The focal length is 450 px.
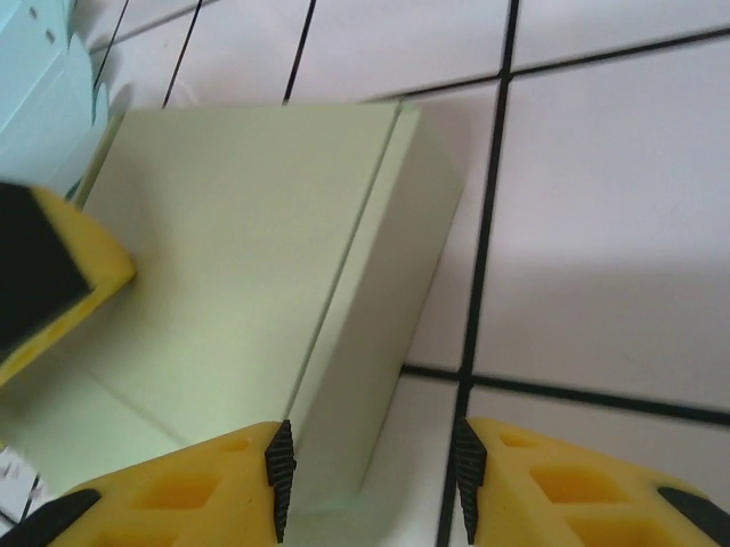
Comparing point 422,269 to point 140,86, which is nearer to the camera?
point 422,269

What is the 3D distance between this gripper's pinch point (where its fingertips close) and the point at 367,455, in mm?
41

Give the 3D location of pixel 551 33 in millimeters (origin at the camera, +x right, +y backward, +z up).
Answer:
(61, -145, 80)

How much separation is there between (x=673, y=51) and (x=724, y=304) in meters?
0.073

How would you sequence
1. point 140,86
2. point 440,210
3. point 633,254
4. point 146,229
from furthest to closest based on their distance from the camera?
point 140,86 → point 146,229 → point 440,210 → point 633,254

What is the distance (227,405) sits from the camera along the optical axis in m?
0.114

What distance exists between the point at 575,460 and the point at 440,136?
0.115m

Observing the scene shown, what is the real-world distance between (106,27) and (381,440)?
382 millimetres

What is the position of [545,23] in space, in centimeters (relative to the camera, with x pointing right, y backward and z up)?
(6.0, -14.7, 8.4)

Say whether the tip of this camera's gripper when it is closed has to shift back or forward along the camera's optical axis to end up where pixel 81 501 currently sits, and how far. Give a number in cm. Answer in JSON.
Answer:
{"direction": "back", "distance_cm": 3.2}

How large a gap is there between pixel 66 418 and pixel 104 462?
0.092 feet

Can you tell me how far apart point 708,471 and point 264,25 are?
10.03 inches

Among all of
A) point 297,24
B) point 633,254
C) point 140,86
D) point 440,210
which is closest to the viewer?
point 633,254

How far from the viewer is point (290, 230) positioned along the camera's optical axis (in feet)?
0.397

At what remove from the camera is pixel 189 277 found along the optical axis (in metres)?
0.137

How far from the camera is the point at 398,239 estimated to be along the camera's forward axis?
11.8 cm

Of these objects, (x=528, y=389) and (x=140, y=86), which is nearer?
(x=528, y=389)

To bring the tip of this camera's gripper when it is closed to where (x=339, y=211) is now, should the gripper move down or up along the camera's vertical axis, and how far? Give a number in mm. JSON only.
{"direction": "up", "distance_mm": 51}

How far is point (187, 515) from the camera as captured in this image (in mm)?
58

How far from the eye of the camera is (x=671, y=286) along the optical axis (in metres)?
0.107

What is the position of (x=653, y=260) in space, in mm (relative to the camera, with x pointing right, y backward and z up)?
(72, -111, 4)

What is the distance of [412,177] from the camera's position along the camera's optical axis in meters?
0.116

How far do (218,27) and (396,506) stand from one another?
0.263 meters

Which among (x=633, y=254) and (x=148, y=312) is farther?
(x=148, y=312)

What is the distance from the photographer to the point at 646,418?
0.335ft

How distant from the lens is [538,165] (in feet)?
0.439

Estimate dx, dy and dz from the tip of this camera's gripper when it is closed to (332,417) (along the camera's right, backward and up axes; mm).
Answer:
(-10, -17, 0)
